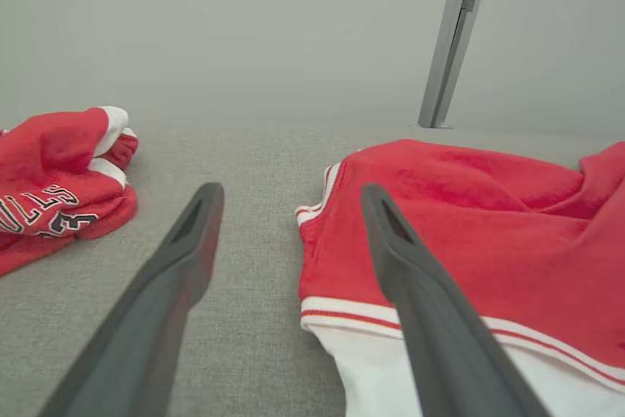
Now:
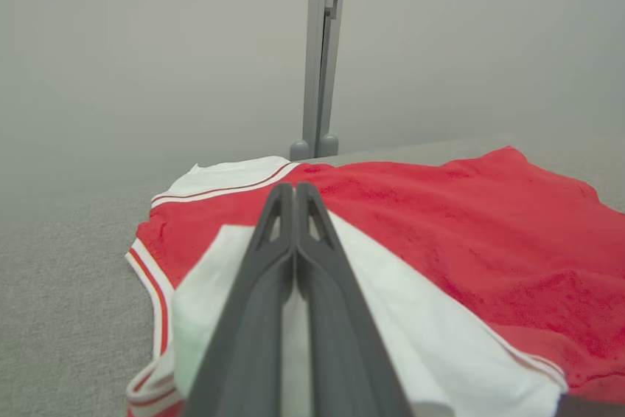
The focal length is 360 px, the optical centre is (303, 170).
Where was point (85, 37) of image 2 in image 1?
[254, 9]
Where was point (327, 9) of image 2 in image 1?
[465, 1]
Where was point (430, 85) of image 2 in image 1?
[558, 91]
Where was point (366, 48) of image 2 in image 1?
[496, 44]
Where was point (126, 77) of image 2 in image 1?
[277, 47]
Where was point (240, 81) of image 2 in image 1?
[370, 62]
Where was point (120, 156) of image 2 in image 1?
[258, 114]
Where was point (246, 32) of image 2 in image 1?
[384, 17]
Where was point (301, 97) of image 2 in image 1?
[423, 84]
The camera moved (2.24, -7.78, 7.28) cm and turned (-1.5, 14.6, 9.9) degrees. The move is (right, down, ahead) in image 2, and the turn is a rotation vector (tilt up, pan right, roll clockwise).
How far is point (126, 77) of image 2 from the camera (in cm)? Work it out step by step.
In image 1: (277, 47)
Lens distortion: small
Without the rotation = (277, 47) rotated by (1.5, -14.6, -9.9) degrees = (157, 44)
Shift in y = 44 − 77 = -33 px
Pixels from centre = 44 − 170 = -126 px
Depth = (focal length × move down − pixels from centre × move ahead) / shift = (360 × (-7.78) − (-126) × 7.28) / (-33) = (-2800.8 − (-917.28)) / (-33) = -1883.52 / (-33) = 57.1 cm
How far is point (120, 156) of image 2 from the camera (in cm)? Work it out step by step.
In image 1: (258, 114)
Lens distortion: small
Without the rotation = (258, 114) rotated by (1.5, -14.6, -9.9) degrees = (149, 118)
Shift in y = 118 − 156 = -38 px
Pixels from centre = 118 − 170 = -52 px
Depth = (focal length × move down − pixels from centre × move ahead) / shift = (360 × (-7.78) − (-52) × 7.28) / (-38) = (-2800.8 − (-378.56)) / (-38) = -2422.24 / (-38) = 63.7 cm
